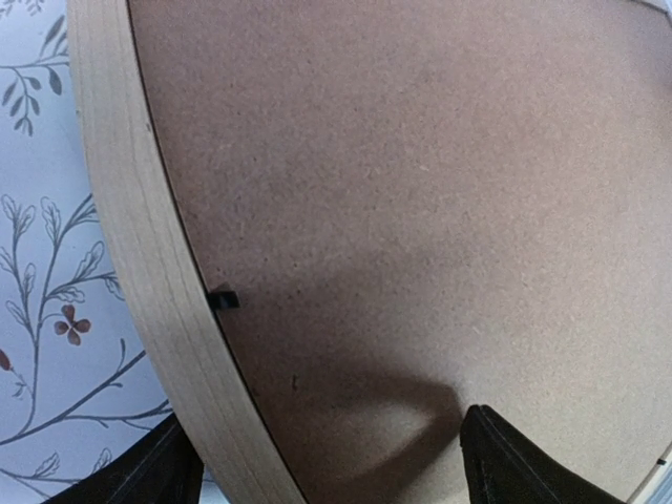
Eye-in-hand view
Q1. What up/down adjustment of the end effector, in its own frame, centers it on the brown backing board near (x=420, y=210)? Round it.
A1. 0.05 m up

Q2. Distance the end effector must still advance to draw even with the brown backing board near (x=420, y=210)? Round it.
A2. 0.03 m

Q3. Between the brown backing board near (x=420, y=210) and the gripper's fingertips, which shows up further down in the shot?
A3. The gripper's fingertips

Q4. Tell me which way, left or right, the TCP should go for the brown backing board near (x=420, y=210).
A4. Right

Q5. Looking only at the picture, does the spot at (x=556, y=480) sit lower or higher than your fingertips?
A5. Lower

